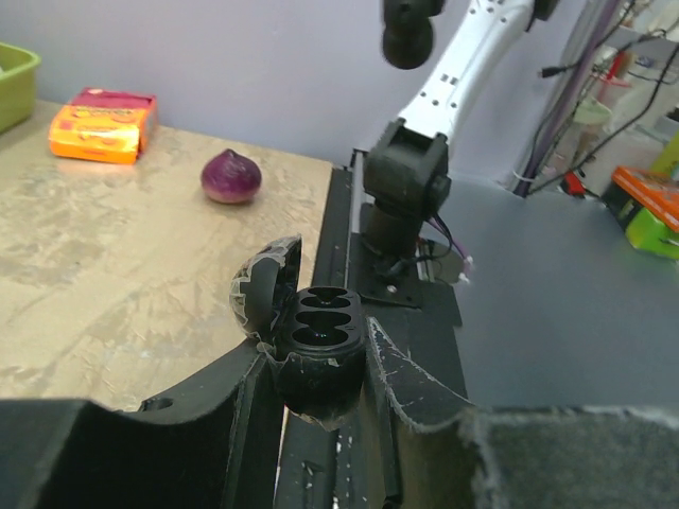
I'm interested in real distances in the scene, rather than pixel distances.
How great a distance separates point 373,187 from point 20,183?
41.1cm

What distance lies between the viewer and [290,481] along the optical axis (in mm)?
280

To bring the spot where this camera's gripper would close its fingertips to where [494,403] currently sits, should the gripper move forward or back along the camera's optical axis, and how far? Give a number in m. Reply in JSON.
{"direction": "forward", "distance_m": 0.212}

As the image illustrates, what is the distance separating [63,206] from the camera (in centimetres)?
46.0

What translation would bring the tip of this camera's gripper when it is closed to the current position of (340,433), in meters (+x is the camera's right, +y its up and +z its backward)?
(0.003, -0.109, -0.166)

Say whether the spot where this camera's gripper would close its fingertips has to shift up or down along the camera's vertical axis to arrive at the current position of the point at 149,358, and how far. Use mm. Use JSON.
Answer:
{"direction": "down", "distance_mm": 57}

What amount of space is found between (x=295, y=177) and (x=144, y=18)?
332mm

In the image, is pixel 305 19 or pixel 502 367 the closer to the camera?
pixel 502 367

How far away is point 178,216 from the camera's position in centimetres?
48.9

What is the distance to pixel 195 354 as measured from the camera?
13.57 inches

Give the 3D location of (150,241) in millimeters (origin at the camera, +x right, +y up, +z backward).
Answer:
(-212, 18, -445)

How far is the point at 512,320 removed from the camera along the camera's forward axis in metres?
0.455

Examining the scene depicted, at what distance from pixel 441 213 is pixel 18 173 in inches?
21.76

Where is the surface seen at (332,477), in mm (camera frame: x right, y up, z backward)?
(-10, -154, -287)

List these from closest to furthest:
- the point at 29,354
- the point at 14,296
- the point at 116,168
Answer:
the point at 29,354
the point at 14,296
the point at 116,168

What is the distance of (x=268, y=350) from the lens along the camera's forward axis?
0.107m

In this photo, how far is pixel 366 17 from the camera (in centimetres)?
60.9

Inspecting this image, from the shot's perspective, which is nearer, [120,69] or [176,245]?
[176,245]

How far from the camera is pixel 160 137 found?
645 millimetres

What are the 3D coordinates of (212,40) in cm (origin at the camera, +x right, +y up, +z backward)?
(-20.6, 33.6, -63.4)

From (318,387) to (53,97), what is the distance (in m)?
0.825

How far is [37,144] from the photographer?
1.810 feet

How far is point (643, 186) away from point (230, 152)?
0.654m

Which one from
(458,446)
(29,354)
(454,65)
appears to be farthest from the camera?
(454,65)

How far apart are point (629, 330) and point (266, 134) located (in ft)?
1.992

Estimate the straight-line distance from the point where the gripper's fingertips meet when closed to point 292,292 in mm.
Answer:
20
